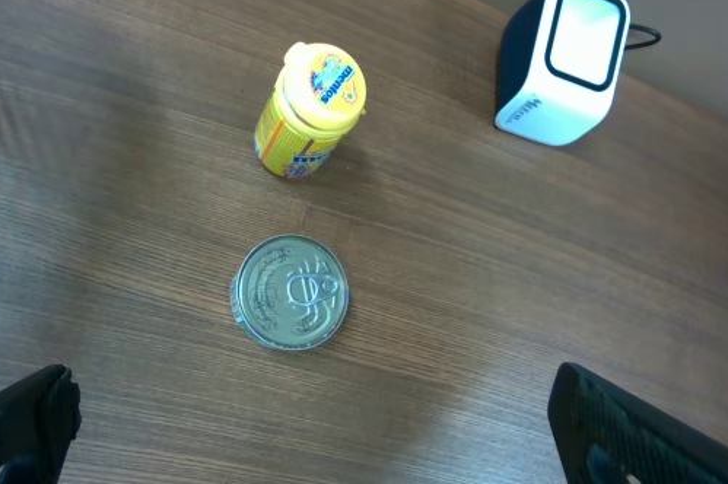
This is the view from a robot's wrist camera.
### Please give the horizontal and the vertical move that line up the jaws with the scanner. (Unit: cm)
right: 20.9 centimetres / up: 2.2 centimetres

### Would the scanner remain out ahead of the end effector after it moves 86 centimetres forward? (Y/N)
N

### What forward advance puts the fingertips level with the yellow bottle, in cm?
20.5 centimetres

### Sighting down the gripper, is the can within 5 centimetres of that line? (Y/N)
N

### Ignoring left-right and up-down, how far ahead of the fingers along the gripper's pointing direction is the can, in cm?
18.3 centimetres

### For the gripper to line up with the yellow bottle, what vertical move in the gripper's own frame is needed, in cm?
up: 1.0 centimetres

